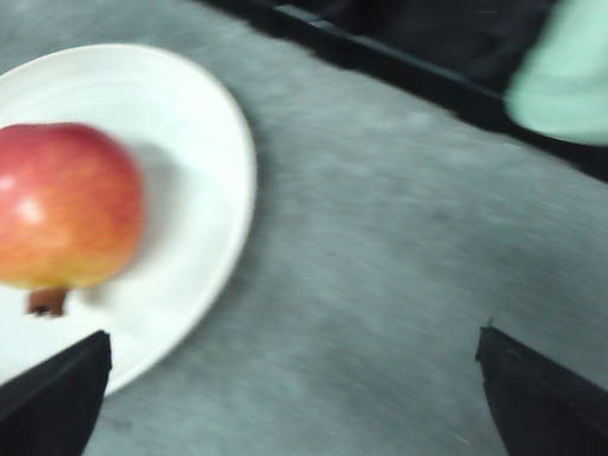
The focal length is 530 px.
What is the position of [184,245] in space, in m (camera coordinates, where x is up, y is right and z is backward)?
(-0.009, -0.060, -0.266)

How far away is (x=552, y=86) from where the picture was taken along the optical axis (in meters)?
0.227

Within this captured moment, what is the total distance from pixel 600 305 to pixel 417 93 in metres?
0.130

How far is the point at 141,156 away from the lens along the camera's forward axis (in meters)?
0.293

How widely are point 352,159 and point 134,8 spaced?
0.598ft

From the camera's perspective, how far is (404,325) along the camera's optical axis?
0.234 meters

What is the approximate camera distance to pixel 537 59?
245mm

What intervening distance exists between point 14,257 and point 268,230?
11.1cm

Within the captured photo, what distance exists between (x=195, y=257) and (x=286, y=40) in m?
0.138

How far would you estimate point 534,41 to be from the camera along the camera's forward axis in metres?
0.250

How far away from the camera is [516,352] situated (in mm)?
112

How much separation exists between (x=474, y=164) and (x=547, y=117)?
0.068m

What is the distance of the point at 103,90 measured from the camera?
0.306 meters

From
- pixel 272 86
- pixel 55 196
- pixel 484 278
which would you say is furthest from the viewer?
pixel 272 86

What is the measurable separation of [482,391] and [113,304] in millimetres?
172

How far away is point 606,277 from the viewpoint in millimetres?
229

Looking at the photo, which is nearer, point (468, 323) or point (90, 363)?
point (90, 363)

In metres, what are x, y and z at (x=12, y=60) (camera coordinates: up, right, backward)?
(0.107, -0.187, -0.338)

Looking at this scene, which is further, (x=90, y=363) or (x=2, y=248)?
(x=2, y=248)

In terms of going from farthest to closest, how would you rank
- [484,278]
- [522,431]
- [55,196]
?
[484,278] → [55,196] → [522,431]

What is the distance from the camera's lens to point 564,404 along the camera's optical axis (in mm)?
90

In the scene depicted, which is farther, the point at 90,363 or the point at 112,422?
the point at 112,422

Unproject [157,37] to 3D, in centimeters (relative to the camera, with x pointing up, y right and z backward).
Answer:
(11.8, -9.0, -32.6)
